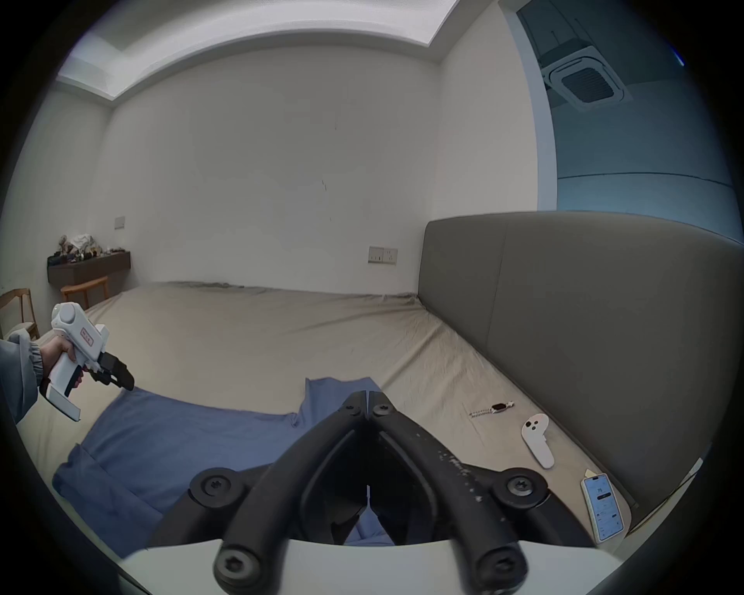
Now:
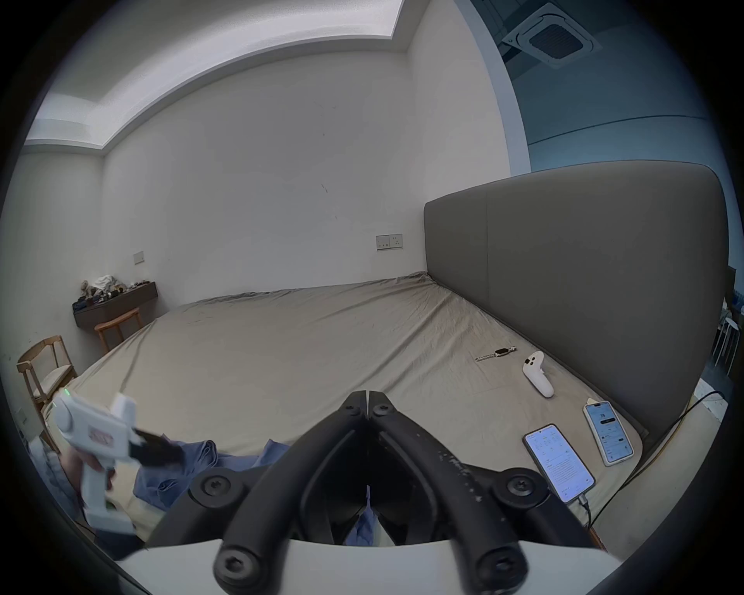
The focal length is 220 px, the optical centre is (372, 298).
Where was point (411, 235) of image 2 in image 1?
[407, 253]
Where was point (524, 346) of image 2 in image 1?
[522, 402]
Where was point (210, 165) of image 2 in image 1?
[211, 138]
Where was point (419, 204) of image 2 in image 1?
[422, 222]
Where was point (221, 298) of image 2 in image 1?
[192, 283]
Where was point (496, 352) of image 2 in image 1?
[493, 408]
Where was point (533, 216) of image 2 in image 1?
[560, 260]
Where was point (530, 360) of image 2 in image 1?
[532, 424]
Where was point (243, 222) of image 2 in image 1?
[230, 205]
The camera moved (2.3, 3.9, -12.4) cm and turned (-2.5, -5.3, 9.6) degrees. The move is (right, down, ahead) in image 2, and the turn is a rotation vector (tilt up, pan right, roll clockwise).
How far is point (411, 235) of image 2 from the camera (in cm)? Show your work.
Match in image 1: (407, 253)
Lens distortion: small
With the camera's turn undone = (407, 253) rotated by (2.5, 5.3, -9.6) degrees = (420, 235)
Shift in x = 420 − 411 = 9 px, too small to triangulate
Estimated depth ≈ 144.6 cm
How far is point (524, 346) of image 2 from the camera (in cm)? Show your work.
Match in image 1: (522, 402)
Lens distortion: too large to triangulate
Estimated depth ≈ 55.0 cm
